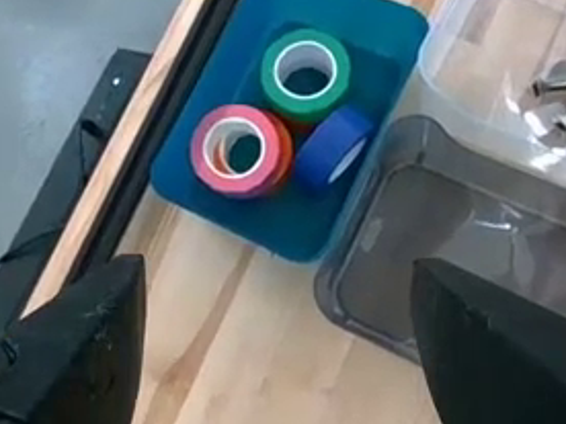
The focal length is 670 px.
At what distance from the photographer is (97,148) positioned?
2.862 ft

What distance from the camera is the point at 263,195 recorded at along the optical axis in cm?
46.2

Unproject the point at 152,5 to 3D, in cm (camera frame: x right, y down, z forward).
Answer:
(-29.9, -47.4, 147.9)

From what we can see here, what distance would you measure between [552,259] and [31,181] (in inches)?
47.73

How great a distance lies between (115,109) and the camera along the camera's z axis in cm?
88.8

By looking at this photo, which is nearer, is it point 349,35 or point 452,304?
point 452,304

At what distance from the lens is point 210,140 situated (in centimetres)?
44.8

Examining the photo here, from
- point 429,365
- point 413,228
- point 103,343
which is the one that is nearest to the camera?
point 103,343

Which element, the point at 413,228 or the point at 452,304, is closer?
the point at 452,304

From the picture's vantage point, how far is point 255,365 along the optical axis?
470mm

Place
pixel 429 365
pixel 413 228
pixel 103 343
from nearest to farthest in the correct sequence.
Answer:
pixel 103 343 → pixel 429 365 → pixel 413 228

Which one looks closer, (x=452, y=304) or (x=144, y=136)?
(x=452, y=304)

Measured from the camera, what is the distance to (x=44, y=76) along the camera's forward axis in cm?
146.8

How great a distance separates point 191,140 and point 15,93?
3.868 feet

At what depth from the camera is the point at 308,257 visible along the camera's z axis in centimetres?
43.7

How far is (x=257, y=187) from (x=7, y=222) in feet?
3.718

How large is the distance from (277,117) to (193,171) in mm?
71

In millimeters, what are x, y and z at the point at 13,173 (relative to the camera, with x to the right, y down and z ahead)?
(-603, -87, 1430)

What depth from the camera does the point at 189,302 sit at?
1.581ft

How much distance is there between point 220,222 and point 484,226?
18.3 centimetres

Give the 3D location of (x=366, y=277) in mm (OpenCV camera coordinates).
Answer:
(57, 45, 474)

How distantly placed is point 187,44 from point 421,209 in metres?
0.214

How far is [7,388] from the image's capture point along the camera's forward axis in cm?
6.3
